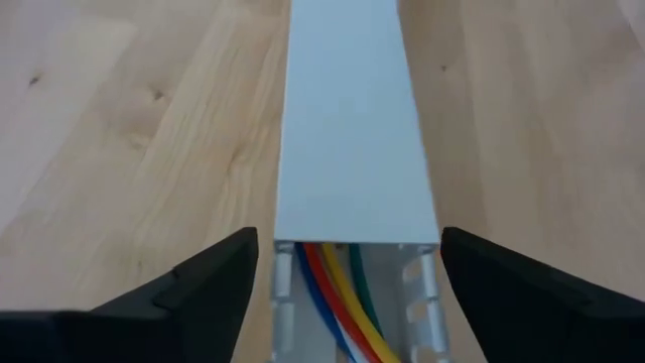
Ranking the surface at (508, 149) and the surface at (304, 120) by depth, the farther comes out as the surface at (508, 149).
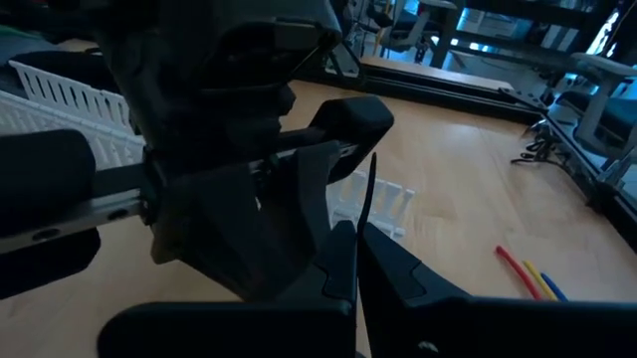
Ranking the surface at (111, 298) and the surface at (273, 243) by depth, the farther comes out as the surface at (111, 298).
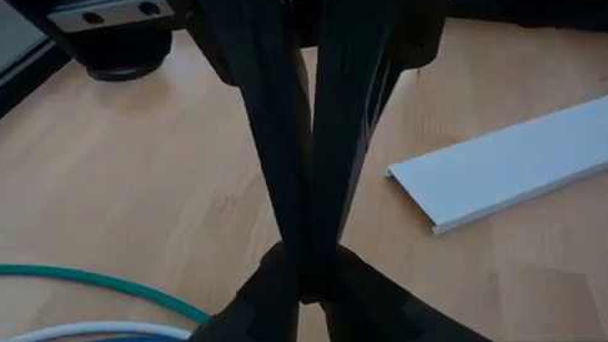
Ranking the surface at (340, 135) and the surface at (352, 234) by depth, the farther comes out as the surface at (352, 234).
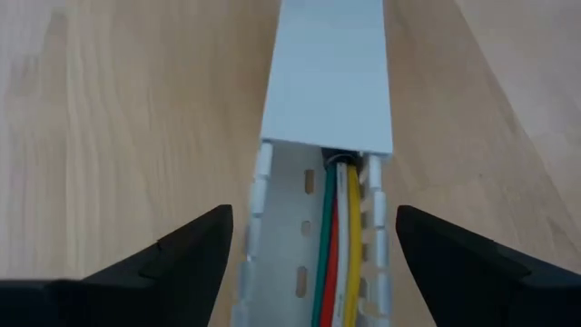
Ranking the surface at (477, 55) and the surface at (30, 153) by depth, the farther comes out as the surface at (477, 55).
